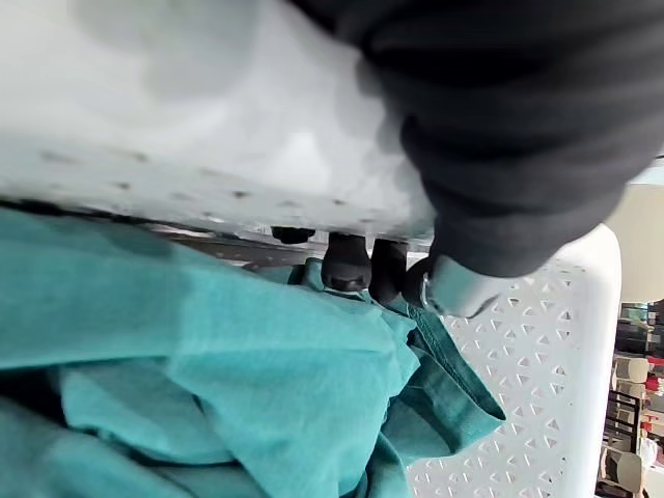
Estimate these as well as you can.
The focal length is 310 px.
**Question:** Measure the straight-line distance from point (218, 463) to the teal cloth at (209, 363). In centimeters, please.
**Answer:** Around 3.4 cm.

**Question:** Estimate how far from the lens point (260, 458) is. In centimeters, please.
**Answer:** Around 9.5 cm.

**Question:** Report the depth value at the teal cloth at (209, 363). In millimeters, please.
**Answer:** Around 84 mm.

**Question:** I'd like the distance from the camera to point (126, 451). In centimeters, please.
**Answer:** Around 8.3 cm.

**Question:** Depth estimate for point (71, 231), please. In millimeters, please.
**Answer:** Around 71 mm.

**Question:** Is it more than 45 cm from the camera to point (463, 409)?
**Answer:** No.

